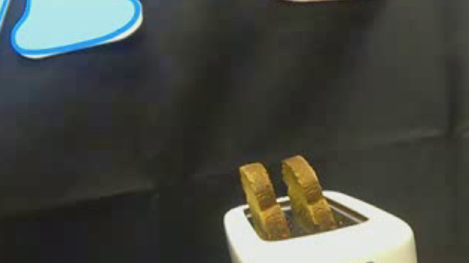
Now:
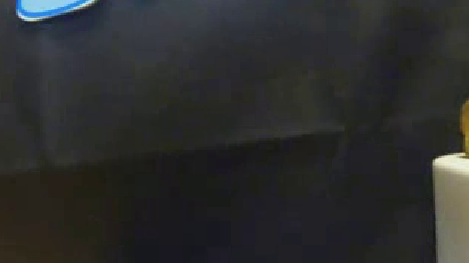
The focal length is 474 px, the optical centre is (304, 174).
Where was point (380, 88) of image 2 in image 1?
[179, 148]
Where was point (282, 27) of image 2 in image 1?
[92, 99]
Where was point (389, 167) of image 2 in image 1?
[196, 214]
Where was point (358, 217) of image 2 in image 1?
[171, 258]
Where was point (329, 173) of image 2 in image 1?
[142, 223]
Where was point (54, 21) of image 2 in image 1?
out of view
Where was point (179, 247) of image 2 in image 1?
out of view
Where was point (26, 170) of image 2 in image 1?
out of view
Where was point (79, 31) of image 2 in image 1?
out of view
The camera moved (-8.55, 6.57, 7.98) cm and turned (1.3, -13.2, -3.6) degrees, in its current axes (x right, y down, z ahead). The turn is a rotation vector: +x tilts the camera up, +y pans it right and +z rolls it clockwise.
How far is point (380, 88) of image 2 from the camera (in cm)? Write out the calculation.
Match in image 1: (179, 148)
Lens distortion: too large to triangulate
Depth by eye ≈ 42.7 cm
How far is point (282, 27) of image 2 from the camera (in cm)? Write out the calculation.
Match in image 1: (92, 99)
Lens distortion: too large to triangulate
Depth by eye ≈ 41.8 cm
